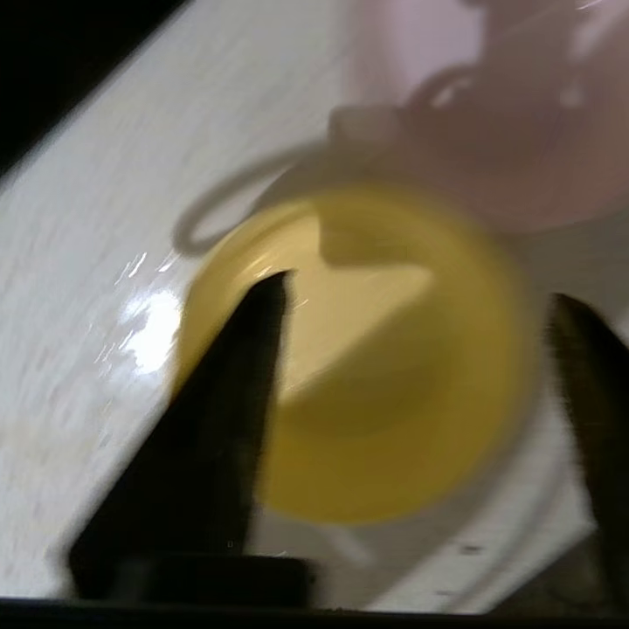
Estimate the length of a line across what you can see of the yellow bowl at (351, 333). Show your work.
Physical size ≈ 12.2 cm
Opposite edges: (264, 211), (457, 483)
Apparent size = √((457 − 264)² + (483 − 211)²) = 334 px
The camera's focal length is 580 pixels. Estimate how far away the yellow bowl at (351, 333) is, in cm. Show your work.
Depth = focal length × physical size ÷ apparent size = 580 × 12.2 ÷ 334 = 21.2 cm
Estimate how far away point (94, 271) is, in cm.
21.2
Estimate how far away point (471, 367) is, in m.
0.217
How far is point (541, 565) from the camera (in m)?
0.288
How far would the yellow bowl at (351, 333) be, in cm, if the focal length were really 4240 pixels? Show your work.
Depth = focal length × physical size ÷ apparent size = 4240 × 12.2 ÷ 334 = 154.9 cm
